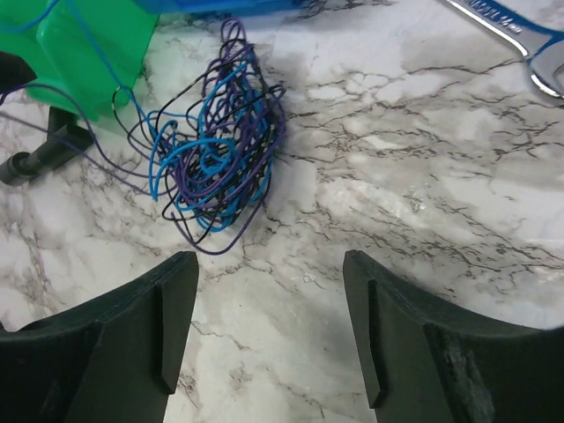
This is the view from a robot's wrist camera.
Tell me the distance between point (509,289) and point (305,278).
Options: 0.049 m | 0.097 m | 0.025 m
0.097 m
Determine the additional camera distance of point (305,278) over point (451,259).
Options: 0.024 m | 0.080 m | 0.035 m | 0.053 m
0.035 m
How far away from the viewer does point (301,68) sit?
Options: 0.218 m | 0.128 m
0.218 m
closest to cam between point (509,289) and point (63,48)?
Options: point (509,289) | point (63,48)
point (509,289)
